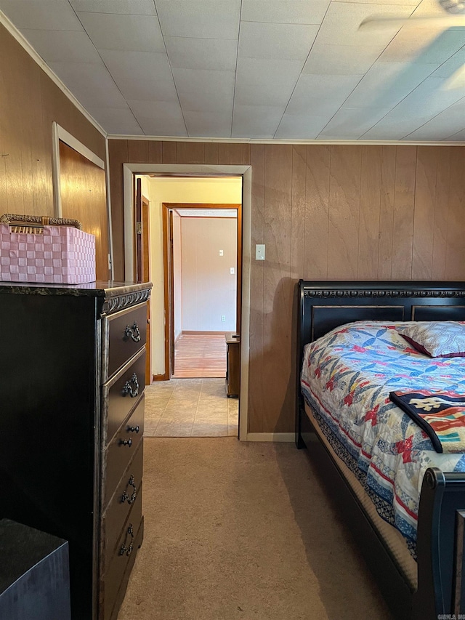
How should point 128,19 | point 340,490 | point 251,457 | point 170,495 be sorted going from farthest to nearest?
1. point 251,457
2. point 170,495
3. point 340,490
4. point 128,19

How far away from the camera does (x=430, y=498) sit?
1.00 m

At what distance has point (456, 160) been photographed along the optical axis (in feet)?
9.46

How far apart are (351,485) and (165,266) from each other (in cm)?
330

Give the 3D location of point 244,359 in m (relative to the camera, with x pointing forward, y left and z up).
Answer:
(2.99, -0.09, -0.38)

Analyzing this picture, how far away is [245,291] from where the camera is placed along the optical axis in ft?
9.63

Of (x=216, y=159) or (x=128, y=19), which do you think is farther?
(x=216, y=159)

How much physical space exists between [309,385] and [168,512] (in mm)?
1160

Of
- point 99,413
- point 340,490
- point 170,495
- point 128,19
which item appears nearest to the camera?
point 99,413

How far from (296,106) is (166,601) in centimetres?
249

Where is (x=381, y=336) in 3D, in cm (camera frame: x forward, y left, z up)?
(256, -98, -18)

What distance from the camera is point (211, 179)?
431 centimetres

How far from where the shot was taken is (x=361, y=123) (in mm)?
2469

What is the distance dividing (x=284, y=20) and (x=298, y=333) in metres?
1.95

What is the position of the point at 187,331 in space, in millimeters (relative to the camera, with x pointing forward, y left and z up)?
(7555, 864, -407)

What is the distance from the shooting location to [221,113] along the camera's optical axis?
2.33 m

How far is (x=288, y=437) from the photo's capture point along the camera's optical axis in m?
3.04

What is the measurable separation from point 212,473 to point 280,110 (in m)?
2.28

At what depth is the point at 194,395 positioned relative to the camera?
4066 millimetres

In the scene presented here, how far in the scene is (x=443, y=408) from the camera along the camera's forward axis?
135 cm

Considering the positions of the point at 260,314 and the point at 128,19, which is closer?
the point at 128,19

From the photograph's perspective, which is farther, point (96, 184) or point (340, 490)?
point (96, 184)

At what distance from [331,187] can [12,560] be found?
9.06 feet
